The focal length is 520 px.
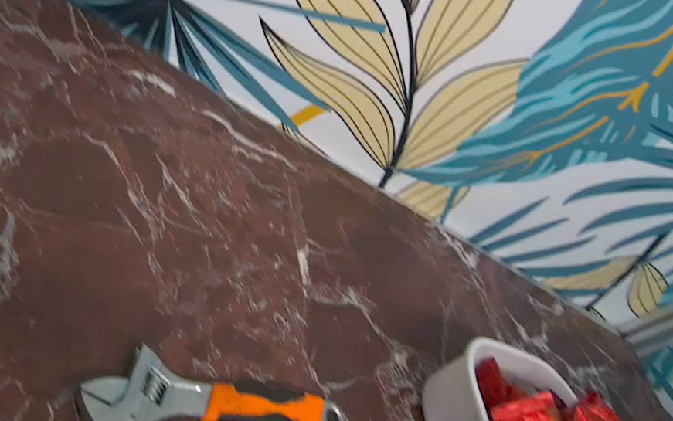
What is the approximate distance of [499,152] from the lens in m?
0.694

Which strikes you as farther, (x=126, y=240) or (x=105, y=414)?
(x=126, y=240)

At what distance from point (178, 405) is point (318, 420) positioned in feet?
0.370

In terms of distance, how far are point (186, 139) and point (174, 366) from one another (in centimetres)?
20.3

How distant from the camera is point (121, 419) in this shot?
0.289 metres

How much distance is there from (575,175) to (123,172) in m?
0.573

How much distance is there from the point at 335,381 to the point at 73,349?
0.221 meters

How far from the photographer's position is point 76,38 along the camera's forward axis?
427 millimetres

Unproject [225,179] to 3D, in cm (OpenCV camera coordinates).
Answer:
(-10.6, -2.7, 47.6)

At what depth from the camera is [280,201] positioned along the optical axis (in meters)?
0.518

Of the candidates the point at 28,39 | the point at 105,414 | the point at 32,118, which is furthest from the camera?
the point at 28,39

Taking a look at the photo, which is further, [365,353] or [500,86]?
[500,86]

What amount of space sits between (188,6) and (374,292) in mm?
328

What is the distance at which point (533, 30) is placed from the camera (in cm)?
58.0

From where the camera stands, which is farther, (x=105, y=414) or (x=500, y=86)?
(x=500, y=86)

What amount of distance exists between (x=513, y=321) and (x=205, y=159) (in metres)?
0.440

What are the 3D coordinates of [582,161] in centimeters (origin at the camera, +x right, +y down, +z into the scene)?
(28.6, -6.2, 72.2)

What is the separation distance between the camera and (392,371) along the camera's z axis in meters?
0.505

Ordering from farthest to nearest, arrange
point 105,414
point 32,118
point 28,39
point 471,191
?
point 471,191, point 28,39, point 32,118, point 105,414

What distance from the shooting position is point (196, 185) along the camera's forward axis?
446 mm

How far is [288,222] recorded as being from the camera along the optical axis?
509mm

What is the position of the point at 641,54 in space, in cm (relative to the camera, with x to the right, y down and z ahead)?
(30.5, -15.7, 62.0)

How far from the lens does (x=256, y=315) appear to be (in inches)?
16.59
